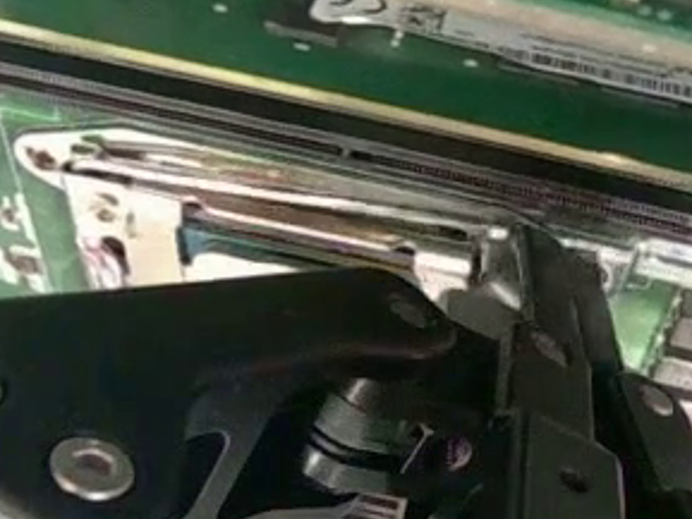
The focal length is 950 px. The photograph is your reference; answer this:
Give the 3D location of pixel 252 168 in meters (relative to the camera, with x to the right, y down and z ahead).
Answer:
(-0.015, -0.014, 0.159)

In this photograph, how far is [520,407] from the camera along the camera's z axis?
103 mm

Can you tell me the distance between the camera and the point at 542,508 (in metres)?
0.08

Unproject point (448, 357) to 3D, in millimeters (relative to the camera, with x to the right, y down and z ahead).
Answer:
(13, 12, 115)

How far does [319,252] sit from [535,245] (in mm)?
39

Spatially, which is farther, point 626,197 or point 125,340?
point 626,197

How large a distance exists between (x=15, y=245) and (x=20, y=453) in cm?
12.8

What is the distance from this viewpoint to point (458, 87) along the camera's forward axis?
0.11 m

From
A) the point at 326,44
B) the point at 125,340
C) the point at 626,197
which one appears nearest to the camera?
the point at 125,340

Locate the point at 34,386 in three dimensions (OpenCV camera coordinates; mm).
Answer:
(-24, 10, 79)

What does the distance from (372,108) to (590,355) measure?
0.05 m

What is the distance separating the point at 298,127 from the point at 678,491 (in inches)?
3.14

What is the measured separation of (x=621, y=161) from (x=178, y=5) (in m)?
0.05

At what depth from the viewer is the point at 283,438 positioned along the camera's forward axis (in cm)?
10.7

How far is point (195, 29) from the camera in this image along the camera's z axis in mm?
110

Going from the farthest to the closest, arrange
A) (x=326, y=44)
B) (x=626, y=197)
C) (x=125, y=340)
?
(x=626, y=197) → (x=326, y=44) → (x=125, y=340)

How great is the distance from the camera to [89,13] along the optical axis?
0.11 metres

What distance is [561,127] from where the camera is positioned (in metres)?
0.10

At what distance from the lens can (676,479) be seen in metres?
0.10

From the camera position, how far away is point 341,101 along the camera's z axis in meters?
0.10

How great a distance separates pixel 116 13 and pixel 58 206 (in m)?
0.08
